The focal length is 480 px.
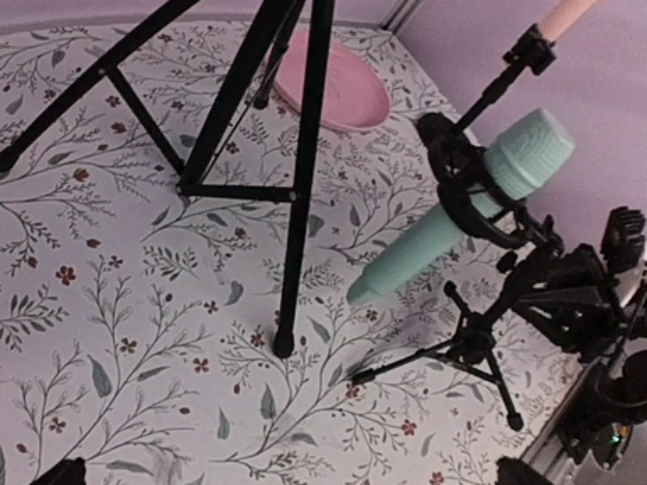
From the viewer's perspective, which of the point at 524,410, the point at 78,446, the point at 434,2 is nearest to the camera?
the point at 78,446

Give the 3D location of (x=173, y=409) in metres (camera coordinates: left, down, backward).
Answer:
(0.116, 0.131, -0.343)

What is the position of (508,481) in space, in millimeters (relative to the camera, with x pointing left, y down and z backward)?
(-40, 50, -87)

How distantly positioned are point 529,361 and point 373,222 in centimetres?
28.6

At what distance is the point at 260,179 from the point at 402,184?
0.21 m

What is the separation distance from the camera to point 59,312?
333mm

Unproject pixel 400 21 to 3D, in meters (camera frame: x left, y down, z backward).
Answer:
(-0.163, -0.451, -0.897)

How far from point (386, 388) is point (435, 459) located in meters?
0.09

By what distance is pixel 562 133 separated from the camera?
28.9cm

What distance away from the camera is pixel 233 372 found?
15.17 inches

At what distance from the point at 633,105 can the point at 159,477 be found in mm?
809

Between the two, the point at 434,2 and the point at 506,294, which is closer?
the point at 506,294

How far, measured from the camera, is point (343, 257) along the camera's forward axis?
1.682 ft

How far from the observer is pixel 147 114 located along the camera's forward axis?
0.36m

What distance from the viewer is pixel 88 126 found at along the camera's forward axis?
1.414ft

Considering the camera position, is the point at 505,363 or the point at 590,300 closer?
the point at 590,300

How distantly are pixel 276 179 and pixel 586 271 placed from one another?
13.16 inches

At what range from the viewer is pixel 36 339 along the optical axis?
1.028 ft

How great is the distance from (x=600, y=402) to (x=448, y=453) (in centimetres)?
28.2

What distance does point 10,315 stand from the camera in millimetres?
310

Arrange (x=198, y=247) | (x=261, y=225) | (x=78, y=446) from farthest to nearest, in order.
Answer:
(x=261, y=225) → (x=198, y=247) → (x=78, y=446)

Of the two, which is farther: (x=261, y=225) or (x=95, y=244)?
(x=261, y=225)

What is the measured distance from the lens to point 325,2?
0.837 ft
